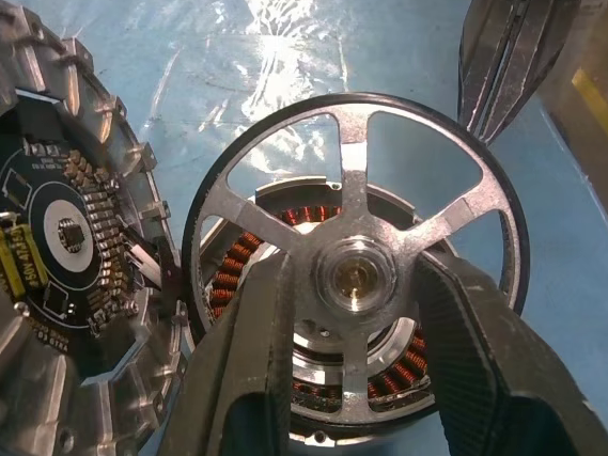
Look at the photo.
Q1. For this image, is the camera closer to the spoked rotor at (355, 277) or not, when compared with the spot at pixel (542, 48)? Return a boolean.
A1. True

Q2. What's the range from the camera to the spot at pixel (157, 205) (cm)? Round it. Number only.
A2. 13

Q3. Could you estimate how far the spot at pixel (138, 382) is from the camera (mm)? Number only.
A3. 99

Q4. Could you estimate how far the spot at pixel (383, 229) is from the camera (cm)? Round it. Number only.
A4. 9

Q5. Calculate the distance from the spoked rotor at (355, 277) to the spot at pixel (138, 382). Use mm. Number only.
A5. 57

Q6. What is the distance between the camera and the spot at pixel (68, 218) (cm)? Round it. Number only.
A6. 10

